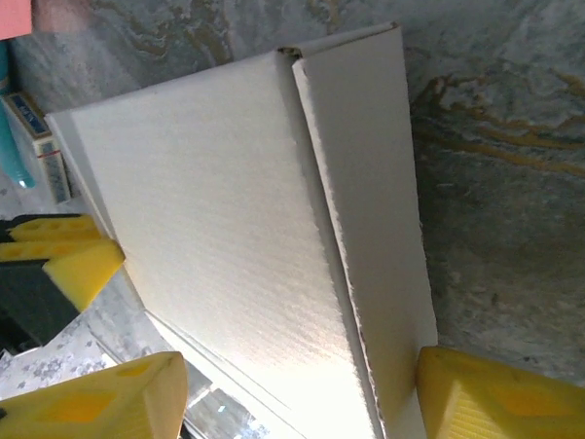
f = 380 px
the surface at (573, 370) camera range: 88 mm
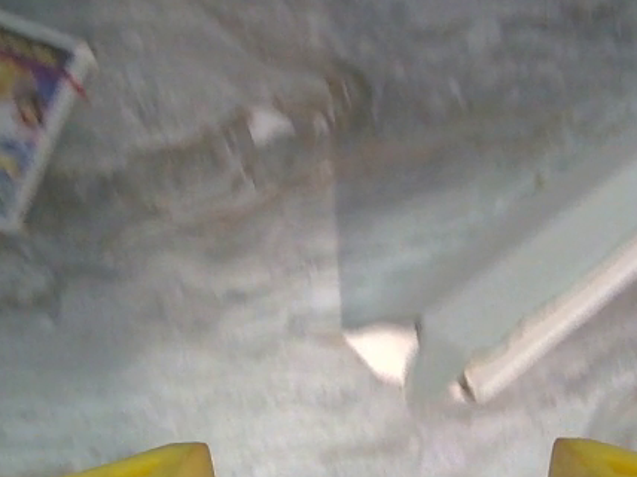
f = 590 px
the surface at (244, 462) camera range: 279 mm
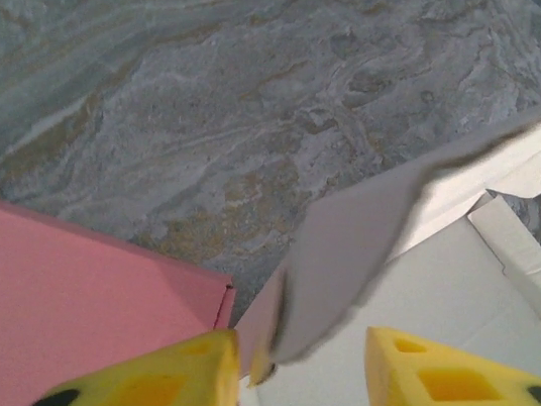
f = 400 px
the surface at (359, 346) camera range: 215 mm
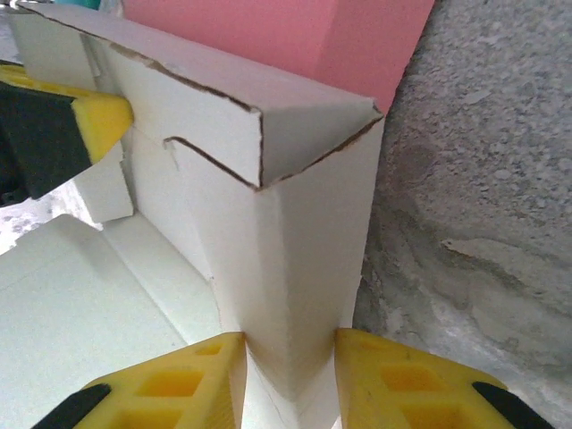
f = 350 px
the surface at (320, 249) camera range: 71 mm
